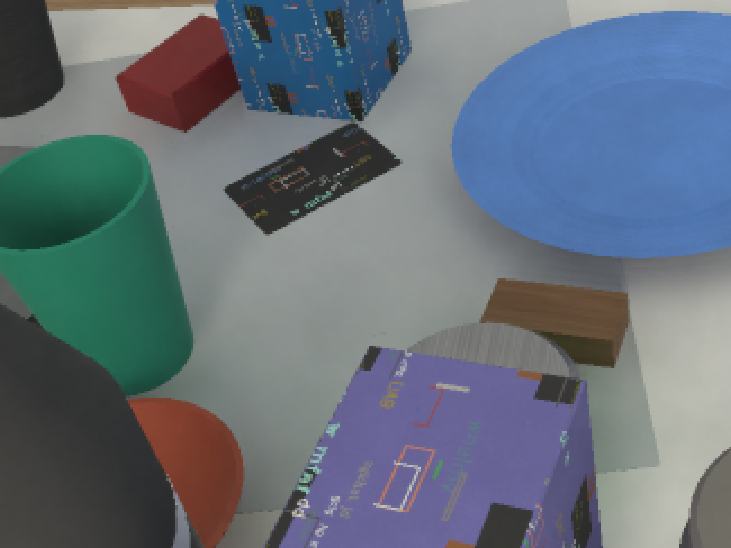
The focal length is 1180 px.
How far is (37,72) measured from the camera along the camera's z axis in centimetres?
74.9

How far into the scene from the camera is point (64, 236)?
557mm

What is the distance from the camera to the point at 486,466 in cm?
27.3

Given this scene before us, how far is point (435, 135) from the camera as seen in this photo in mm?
657

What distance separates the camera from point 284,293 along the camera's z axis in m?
0.58

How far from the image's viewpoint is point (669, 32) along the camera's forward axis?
661 mm
